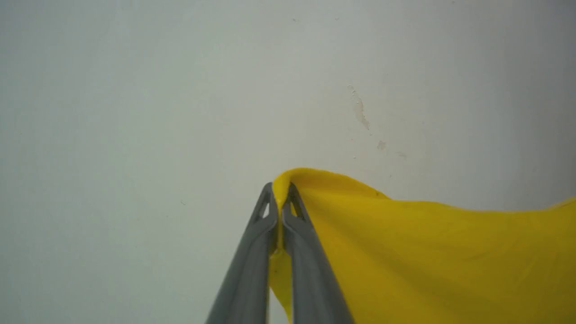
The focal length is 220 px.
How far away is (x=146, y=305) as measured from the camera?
0.368 metres

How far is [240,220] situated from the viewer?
0.390m

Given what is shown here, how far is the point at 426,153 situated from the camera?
0.431m

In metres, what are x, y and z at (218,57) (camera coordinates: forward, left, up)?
(0.389, 0.121, 0.181)

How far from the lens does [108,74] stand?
368 millimetres

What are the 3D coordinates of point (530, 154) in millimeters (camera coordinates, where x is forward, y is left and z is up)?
(463, -536, 18)

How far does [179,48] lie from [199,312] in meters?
0.467

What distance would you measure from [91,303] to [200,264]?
20.2cm

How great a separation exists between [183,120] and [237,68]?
0.425 ft

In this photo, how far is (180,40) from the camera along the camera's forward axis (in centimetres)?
38.2

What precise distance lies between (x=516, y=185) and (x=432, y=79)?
0.302 meters

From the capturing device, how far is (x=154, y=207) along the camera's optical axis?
37.5cm

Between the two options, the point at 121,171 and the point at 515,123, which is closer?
the point at 121,171

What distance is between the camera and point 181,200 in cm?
38.0

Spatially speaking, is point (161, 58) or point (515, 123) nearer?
point (161, 58)

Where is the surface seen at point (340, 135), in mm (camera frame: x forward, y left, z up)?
(412, -96, 49)

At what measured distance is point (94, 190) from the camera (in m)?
0.364

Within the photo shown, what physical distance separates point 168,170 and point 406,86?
46.5 cm

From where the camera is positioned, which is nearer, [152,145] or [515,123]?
[152,145]

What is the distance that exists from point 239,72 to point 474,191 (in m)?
0.522

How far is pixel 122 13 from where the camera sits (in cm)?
37.2
